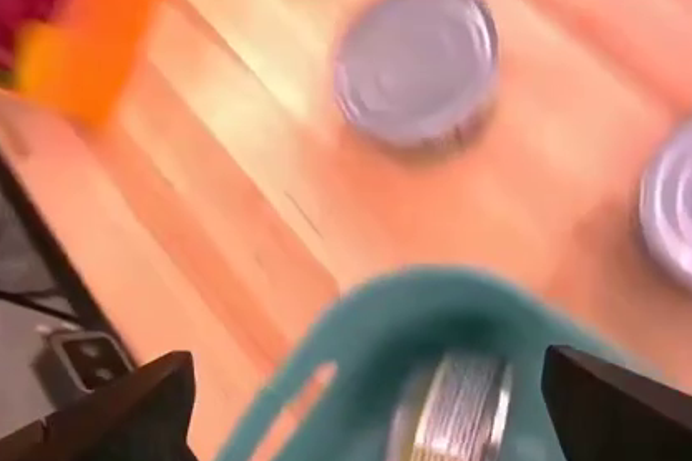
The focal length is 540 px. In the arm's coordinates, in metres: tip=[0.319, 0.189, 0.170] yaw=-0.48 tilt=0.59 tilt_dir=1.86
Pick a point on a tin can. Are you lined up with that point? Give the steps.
Tin can: at (442, 448)
Going straight down, the gripper lands at: (502, 344)
Error right in the image ≈ -0.012 m
Error up in the image ≈ -0.036 m
Image right, in the arm's axes = (cos(yaw), sin(yaw)) = (cos(-0.48), sin(-0.48)) = (0.887, -0.462)
Image up, in the arm's axes = (-sin(yaw), cos(yaw)) = (0.462, 0.887)
Move = error right × image right + error up × image up = -0.012 × (0.887, -0.462) + (-0.036) × (0.462, 0.887) = (-0.027, -0.026) m
Target = tip + move = (0.319, 0.189) + (-0.027, -0.026) = (0.292, 0.163) m
Distance to move = √((-0.027)² + (-0.026)²) = 0.037 m
Lined up (within 0.02 m)? 0.037 ≥ 0.02, so no
